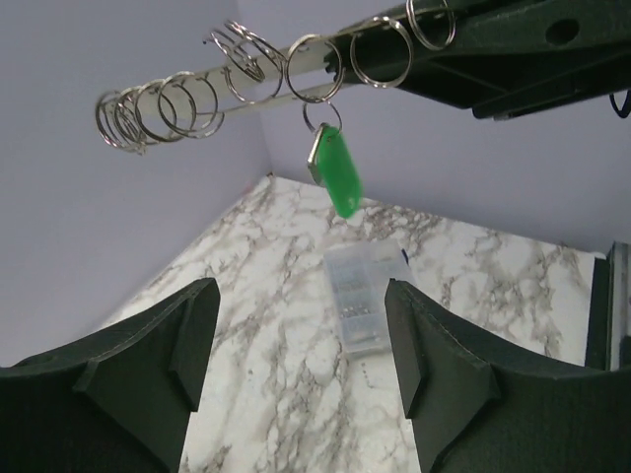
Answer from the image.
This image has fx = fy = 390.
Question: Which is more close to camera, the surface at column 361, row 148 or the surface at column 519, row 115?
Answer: surface at column 519, row 115

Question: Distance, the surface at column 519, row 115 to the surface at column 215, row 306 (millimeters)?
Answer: 165

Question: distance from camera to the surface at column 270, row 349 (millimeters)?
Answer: 600

